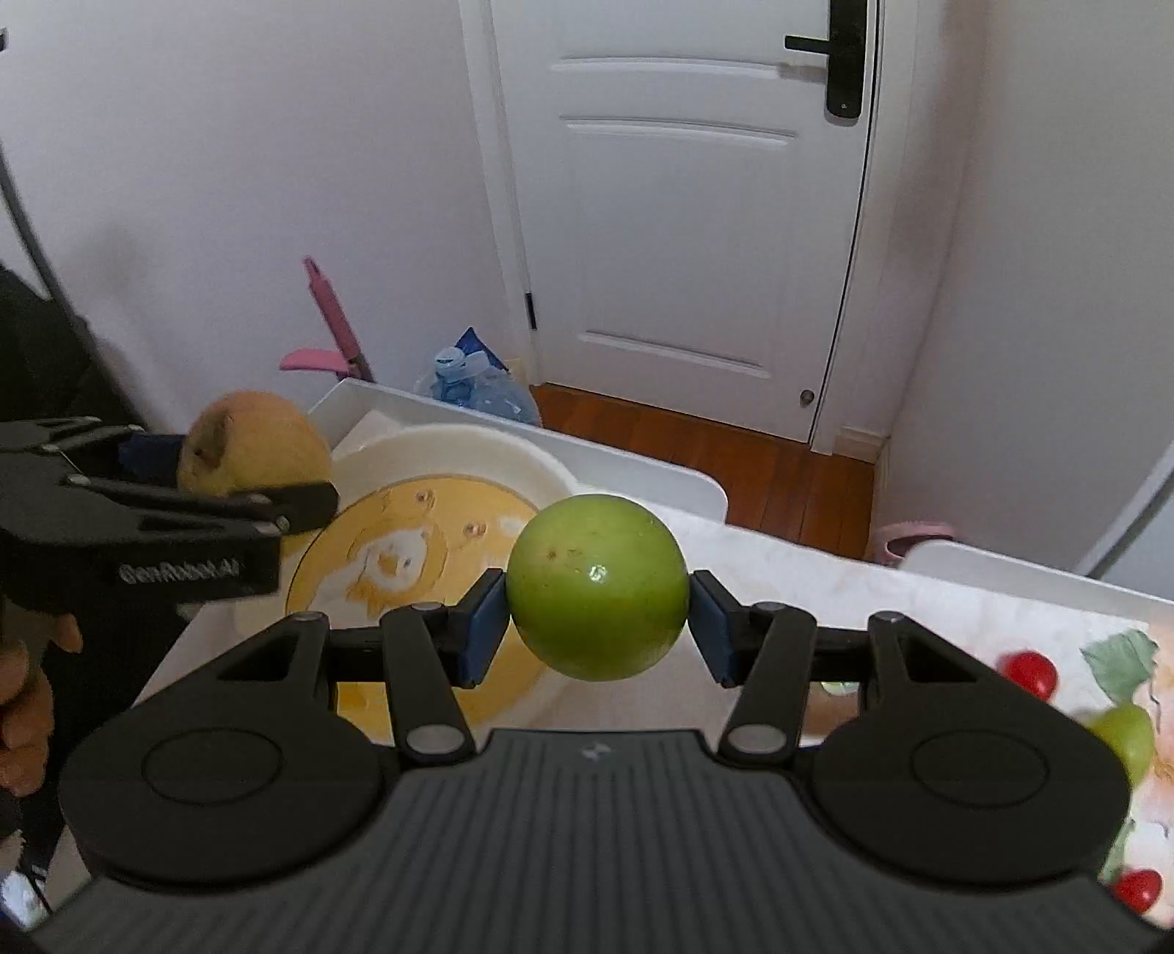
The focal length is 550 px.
the green apple at 596,577 real width ... 4.2cm
lens-to-green apple at 596,577 distance ... 11.4cm
